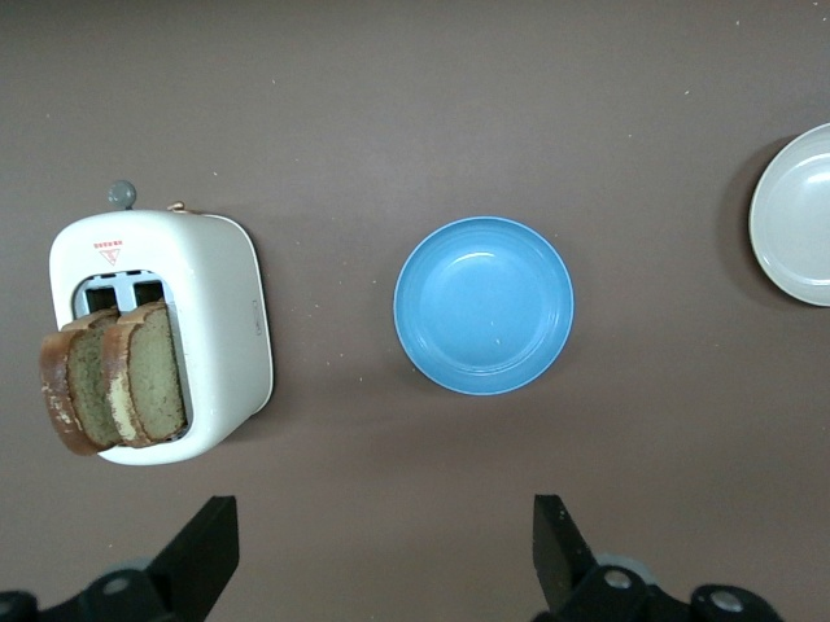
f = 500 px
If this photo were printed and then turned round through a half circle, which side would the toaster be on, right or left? Right
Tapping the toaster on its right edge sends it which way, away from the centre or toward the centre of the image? Away from the centre
